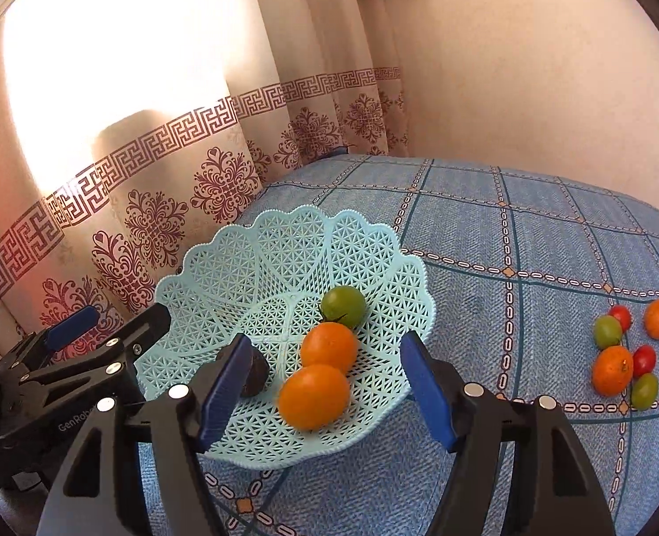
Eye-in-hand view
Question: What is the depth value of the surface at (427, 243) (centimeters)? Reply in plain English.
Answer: The camera is separated from the surface at (427, 243) by 26.6 cm.

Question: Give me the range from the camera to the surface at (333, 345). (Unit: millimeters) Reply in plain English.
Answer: The estimated depth of the surface at (333, 345) from the camera is 167 mm.

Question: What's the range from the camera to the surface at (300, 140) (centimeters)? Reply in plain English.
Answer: The surface at (300, 140) appears at a camera distance of 59.3 cm.

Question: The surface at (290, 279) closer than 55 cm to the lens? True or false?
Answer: true

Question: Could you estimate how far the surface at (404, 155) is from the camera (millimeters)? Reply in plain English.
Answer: From where the picture was taken, the surface at (404, 155) is about 1019 mm away.

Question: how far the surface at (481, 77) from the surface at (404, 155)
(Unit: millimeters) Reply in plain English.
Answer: The actual distance between the surface at (481, 77) and the surface at (404, 155) is close to 469 mm.

